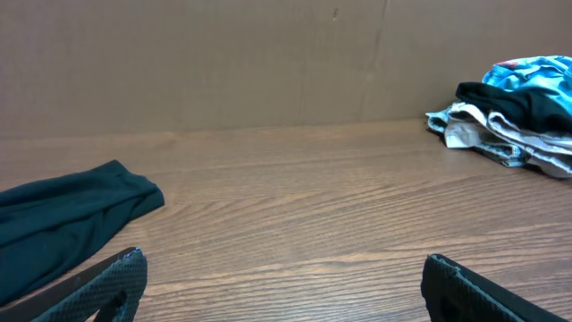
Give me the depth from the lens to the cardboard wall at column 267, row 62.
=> Its depth is about 55.7 centimeters.
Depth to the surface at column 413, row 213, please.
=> It's roughly 39.6 centimeters from the lens.
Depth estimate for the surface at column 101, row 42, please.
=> It's about 47.7 centimeters away.
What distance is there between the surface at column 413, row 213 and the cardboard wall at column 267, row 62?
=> Roughly 37.2 centimeters.
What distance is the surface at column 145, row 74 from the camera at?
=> About 52.0 centimeters.
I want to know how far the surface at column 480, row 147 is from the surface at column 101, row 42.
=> Approximately 70.4 centimeters.
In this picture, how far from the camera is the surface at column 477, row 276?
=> I'd say 7.4 centimeters.
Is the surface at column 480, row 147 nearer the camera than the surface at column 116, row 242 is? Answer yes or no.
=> No
